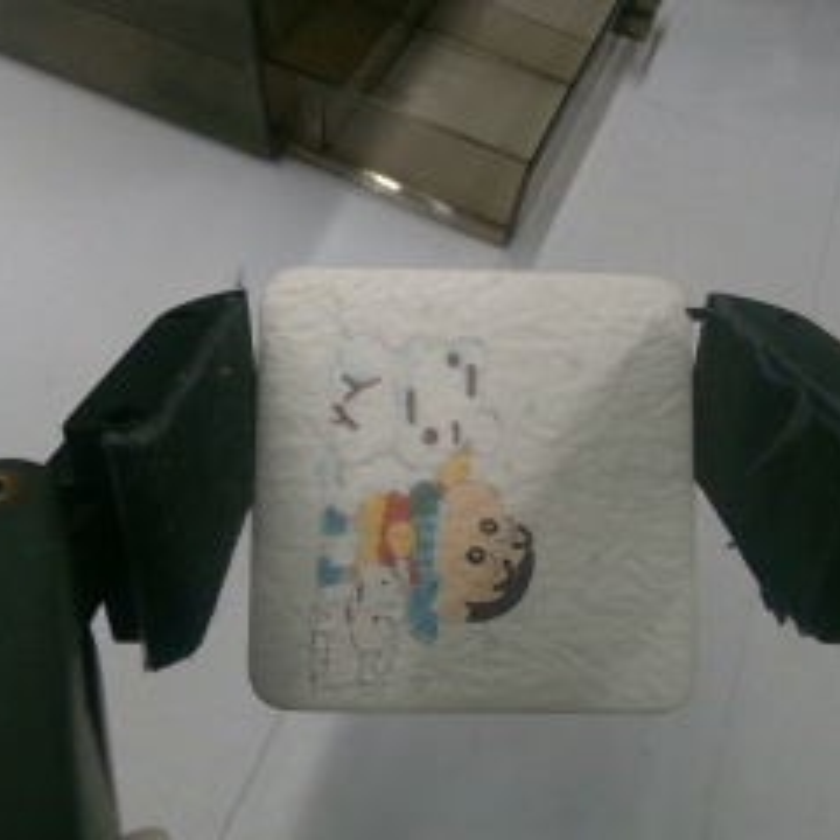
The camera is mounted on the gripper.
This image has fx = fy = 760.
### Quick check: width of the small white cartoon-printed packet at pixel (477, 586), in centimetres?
Around 5.1 centimetres across.

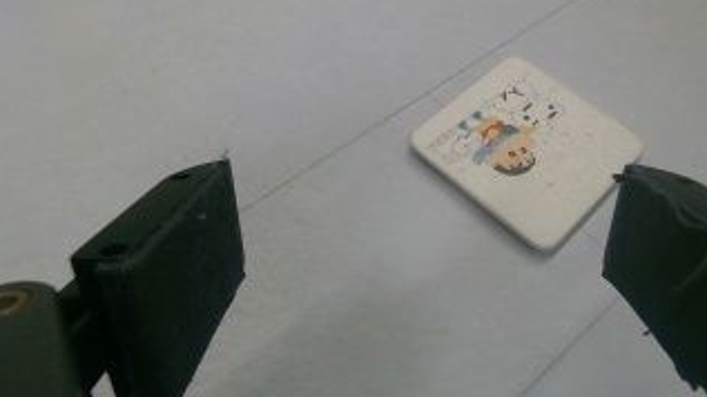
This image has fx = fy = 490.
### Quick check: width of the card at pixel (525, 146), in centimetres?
Around 5.7 centimetres across.

